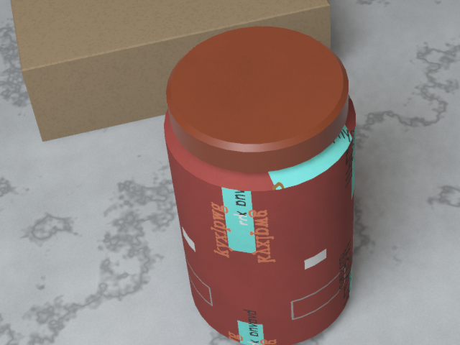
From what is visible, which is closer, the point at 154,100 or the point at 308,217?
the point at 308,217

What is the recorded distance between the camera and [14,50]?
61.7cm

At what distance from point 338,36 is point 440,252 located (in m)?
0.168

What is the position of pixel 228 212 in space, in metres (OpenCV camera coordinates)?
(-0.001, 0.015, 0.391)

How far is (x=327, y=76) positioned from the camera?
38.8 centimetres

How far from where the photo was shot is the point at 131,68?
540 mm

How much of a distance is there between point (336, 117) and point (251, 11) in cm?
17.9

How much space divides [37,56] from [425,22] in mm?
231

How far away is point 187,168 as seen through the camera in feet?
1.274

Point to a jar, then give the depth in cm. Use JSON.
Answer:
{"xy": [264, 182], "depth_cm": 37.8}

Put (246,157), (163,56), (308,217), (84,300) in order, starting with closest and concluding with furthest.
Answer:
(246,157) < (308,217) < (84,300) < (163,56)

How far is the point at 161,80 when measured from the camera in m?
0.550

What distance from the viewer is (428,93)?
1.859ft

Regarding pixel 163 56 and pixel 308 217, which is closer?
pixel 308 217

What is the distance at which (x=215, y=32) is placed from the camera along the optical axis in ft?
1.759

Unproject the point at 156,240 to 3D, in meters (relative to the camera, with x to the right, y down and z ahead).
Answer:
(-0.037, 0.034, 0.510)

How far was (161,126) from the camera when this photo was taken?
56.5 centimetres

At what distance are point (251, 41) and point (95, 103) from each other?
0.549 feet
